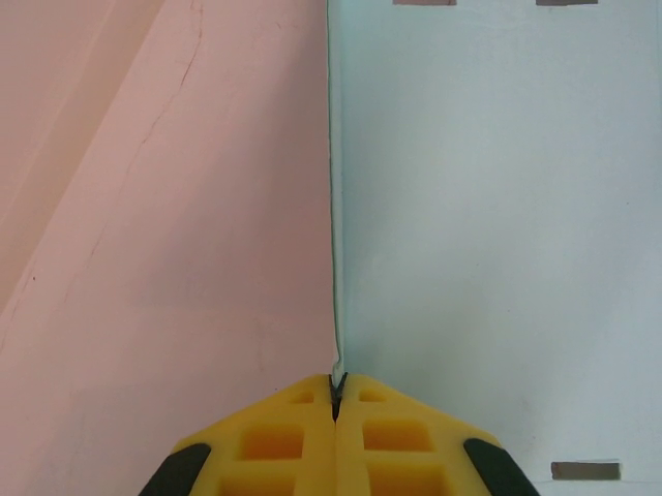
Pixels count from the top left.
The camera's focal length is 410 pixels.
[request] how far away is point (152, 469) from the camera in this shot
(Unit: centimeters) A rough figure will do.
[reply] 22 centimeters
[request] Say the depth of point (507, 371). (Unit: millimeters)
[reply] 139 millimeters
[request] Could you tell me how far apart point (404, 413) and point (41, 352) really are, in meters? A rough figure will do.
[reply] 0.32 meters
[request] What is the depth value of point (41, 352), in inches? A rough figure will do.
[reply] 12 inches
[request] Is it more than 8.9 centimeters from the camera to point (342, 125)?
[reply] Yes
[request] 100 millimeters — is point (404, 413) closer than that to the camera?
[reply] Yes
